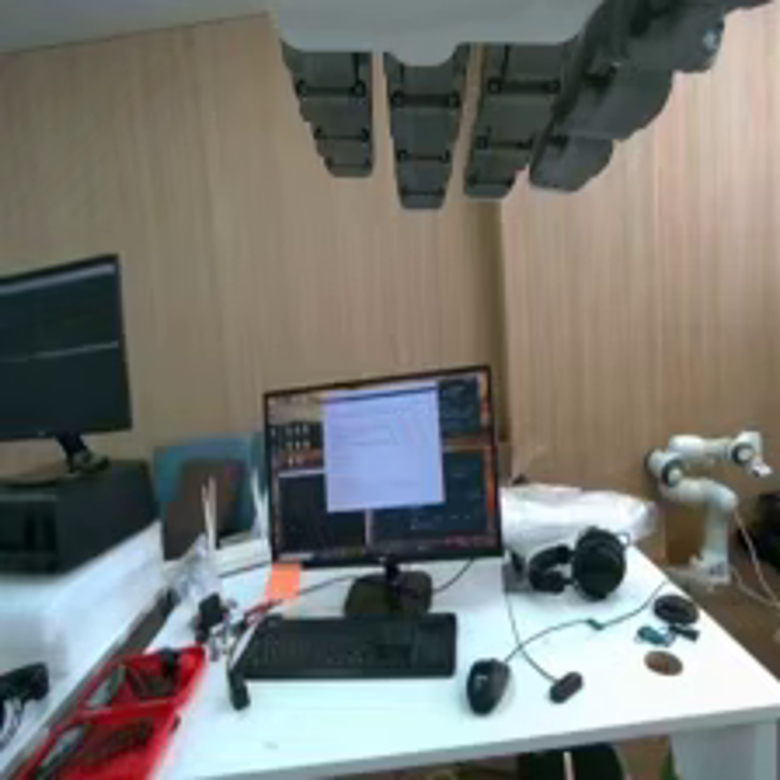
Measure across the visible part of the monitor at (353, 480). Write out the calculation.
Actual span ~ 52.7 cm
Edges: (270, 489), (495, 467)
Apparent span = sqrt((495 - 270)**2 + (489 - 467)**2) = 226 px
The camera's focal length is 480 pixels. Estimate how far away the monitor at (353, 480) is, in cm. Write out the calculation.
Depth = focal length * actual span / apparent span = 480 * 52.7 / 226 = 111.9 cm
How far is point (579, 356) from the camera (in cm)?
253.4
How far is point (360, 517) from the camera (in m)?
1.101
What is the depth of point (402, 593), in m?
1.109
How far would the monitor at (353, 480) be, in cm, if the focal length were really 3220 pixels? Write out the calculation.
Depth = focal length * actual span / apparent span = 3220 * 52.7 / 226 = 750.9 cm
